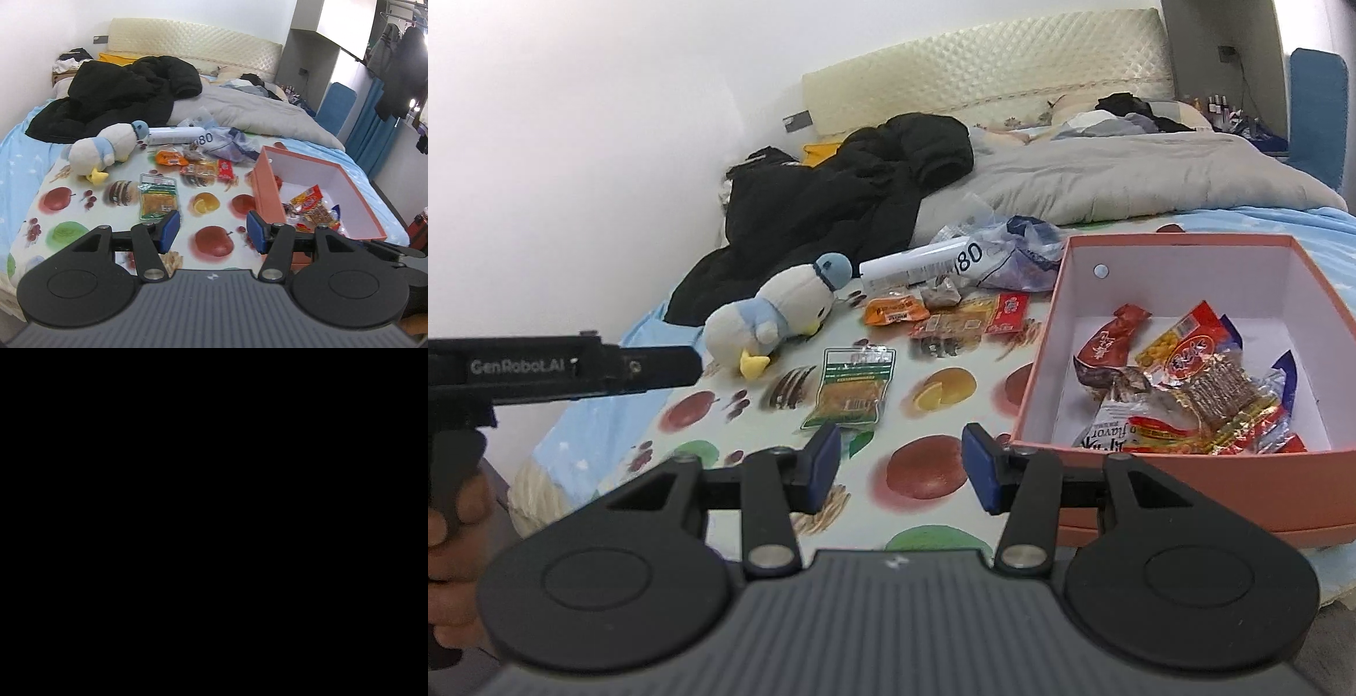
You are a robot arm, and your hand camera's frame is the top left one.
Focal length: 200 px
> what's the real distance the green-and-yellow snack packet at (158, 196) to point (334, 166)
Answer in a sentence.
The real-world distance between the green-and-yellow snack packet at (158, 196) and point (334, 166) is approximately 58.0 cm.
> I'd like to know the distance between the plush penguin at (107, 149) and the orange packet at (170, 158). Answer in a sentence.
The Euclidean distance from the plush penguin at (107, 149) to the orange packet at (170, 158) measures 19.1 cm.
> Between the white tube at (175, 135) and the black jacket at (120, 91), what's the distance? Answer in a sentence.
The segment joining the white tube at (175, 135) and the black jacket at (120, 91) has a length of 28.3 cm.
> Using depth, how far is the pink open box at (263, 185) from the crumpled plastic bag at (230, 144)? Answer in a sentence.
As the crow flies, the pink open box at (263, 185) to the crumpled plastic bag at (230, 144) is 20.2 cm.
